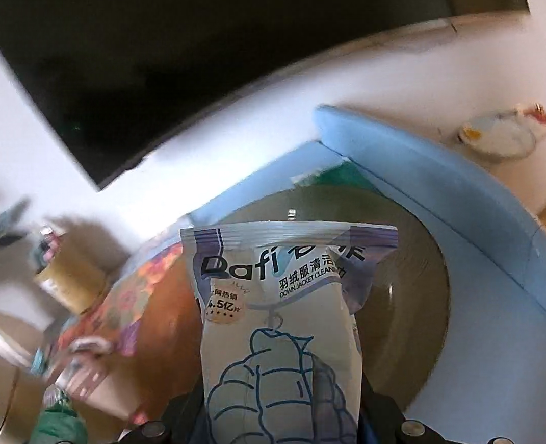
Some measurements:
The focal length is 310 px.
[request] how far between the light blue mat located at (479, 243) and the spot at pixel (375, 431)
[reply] They're about 27.1 centimetres apart.
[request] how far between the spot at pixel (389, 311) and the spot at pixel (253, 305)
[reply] They're about 12.6 centimetres apart.
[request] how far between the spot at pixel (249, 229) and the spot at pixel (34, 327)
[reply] They're about 56.3 centimetres apart.
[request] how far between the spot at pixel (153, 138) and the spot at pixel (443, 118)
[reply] They're about 62.8 centimetres apart.
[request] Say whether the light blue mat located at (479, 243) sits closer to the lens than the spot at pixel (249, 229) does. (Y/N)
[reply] N.
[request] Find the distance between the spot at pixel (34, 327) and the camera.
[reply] Looks like 44.1 centimetres.
